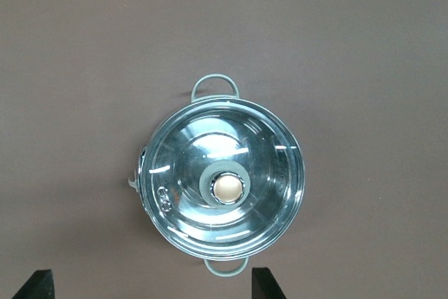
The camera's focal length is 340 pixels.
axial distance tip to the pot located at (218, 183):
0.278m
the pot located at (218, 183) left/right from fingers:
right by 0.070m
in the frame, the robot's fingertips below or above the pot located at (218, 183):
below
